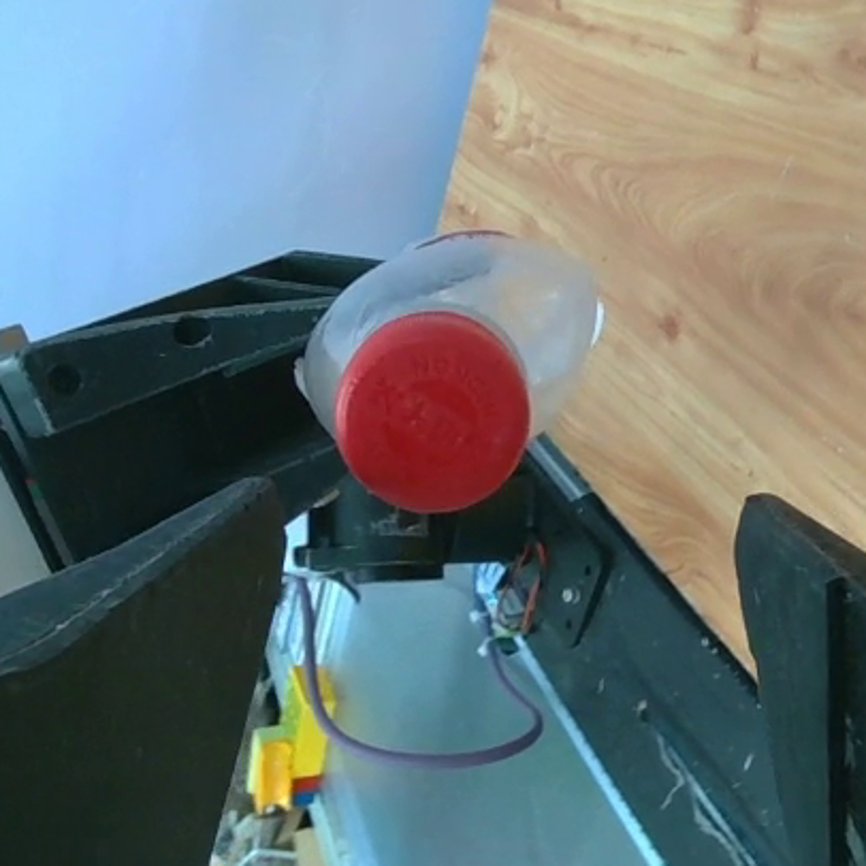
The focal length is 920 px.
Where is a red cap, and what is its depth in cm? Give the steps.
Location: (429, 414)
Edge pixels: (433, 312), (433, 510)
Apparent span = 510 - 312 = 198 px
True span ≈ 3.2 cm
Distance from the camera = focal length * true span / apparent span = 920 * 3.2 / 198 = 14.9 cm
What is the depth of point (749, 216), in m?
0.450
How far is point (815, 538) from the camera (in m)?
0.113
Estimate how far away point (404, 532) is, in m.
0.519
